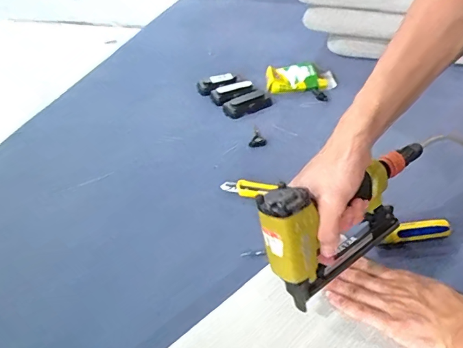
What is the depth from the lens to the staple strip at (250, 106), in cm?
92.4
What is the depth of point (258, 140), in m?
0.83
